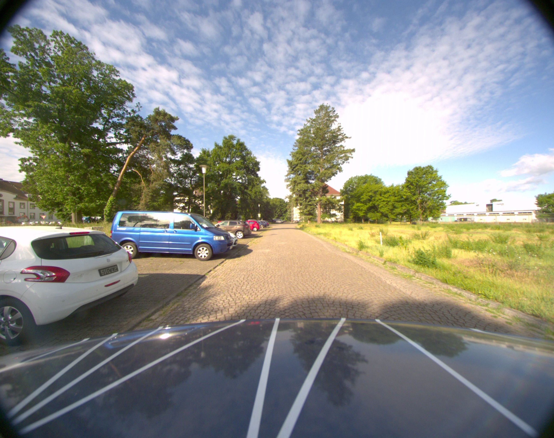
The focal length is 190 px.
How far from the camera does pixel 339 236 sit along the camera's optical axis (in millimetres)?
17515

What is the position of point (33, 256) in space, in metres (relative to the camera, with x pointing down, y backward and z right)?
(0.48, -2.65, -3.33)

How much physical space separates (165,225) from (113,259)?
4441 millimetres

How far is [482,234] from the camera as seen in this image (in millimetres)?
19325

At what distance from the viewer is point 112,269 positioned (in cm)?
341

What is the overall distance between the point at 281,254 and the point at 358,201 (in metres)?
50.5

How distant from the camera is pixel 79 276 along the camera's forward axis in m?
2.88

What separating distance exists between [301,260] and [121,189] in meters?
34.9

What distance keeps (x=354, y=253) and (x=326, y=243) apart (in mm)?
4155

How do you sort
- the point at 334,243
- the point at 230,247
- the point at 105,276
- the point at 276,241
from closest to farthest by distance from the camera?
the point at 105,276
the point at 230,247
the point at 334,243
the point at 276,241

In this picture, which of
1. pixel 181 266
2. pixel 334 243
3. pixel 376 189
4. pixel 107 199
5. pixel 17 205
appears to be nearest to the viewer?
pixel 181 266

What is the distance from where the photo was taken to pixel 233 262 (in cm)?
809

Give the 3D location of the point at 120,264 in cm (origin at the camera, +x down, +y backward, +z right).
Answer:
(81, -368, -297)

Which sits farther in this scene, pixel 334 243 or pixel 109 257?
pixel 334 243

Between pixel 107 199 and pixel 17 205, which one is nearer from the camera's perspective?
pixel 107 199

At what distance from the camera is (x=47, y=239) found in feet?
10.4

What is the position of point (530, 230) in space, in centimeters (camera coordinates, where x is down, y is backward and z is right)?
(82, -1797, 2328)

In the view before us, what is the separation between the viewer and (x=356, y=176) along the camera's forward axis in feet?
235

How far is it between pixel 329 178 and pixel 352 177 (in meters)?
28.9

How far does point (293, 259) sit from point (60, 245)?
6532 mm

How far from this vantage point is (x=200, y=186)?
170 feet

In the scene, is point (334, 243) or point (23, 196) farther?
point (23, 196)

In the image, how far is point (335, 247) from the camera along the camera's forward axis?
39.9 ft
